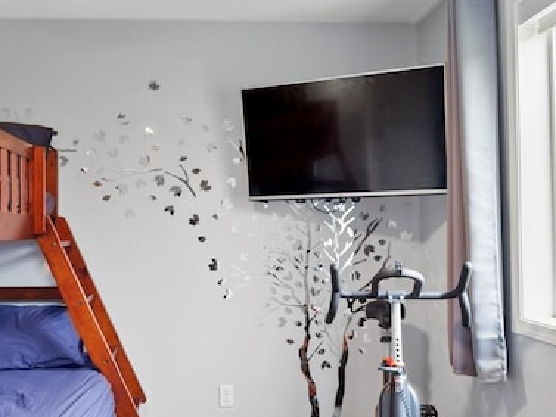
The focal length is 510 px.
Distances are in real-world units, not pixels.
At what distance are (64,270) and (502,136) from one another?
2.02 m

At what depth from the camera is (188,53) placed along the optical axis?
2.93 meters

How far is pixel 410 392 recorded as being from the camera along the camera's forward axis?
1978 mm

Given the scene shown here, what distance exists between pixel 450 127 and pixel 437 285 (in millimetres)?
913

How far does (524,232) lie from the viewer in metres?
2.15

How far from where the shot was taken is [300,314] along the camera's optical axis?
2.93 m

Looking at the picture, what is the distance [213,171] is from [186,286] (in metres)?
0.68

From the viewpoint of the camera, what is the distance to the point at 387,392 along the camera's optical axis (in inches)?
77.6

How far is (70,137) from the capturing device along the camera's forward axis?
2819mm

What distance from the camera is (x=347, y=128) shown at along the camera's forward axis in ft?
8.79

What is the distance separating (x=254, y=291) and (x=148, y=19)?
5.53 feet

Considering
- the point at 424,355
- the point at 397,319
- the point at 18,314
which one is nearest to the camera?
the point at 397,319

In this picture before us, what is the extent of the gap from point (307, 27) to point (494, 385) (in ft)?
6.98

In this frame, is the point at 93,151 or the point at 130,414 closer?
the point at 130,414

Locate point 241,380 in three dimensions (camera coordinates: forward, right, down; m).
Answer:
(2.87, -0.22, 0.99)

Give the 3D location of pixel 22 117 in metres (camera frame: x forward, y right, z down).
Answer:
(2.79, -1.47, -0.53)

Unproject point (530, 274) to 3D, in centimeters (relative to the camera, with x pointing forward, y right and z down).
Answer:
(216, 101, 27)

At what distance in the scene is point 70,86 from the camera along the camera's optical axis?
2.84 m

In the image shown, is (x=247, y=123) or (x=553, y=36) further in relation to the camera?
(x=247, y=123)

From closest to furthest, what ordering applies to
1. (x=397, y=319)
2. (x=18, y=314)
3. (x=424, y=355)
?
(x=397, y=319)
(x=18, y=314)
(x=424, y=355)

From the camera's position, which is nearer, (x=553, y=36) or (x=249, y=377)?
(x=553, y=36)

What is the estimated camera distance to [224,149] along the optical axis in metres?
2.93

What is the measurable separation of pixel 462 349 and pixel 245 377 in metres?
1.22
